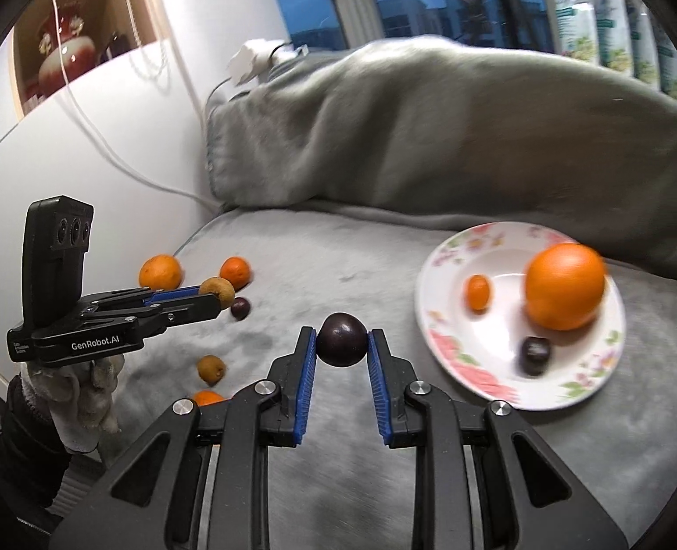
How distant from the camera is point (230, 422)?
0.061 meters

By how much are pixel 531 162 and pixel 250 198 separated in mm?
400

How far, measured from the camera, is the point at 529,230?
0.679 ft

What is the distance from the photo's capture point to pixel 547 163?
0.176m

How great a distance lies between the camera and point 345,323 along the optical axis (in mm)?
117

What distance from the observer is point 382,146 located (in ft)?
0.887

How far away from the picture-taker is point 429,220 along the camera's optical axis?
298mm

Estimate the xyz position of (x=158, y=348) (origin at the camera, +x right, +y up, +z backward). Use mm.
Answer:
(-212, -88, -260)

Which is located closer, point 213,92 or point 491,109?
point 491,109

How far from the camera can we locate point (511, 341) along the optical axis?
168mm

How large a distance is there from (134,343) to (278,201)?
323 millimetres

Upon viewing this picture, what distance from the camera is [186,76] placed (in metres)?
0.332

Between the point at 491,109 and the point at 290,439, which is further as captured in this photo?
the point at 491,109

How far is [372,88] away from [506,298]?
0.761 feet

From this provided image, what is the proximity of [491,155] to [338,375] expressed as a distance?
0.232 meters

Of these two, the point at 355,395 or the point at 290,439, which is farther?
the point at 355,395

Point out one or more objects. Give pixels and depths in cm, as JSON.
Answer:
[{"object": "floral plate", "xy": [451, 355], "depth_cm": 15.5}, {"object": "small orange fruit", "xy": [478, 291], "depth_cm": 19.0}, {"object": "dark plum", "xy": [534, 354], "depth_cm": 13.8}]

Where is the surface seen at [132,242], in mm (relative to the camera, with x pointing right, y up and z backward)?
(-348, 53, -358)
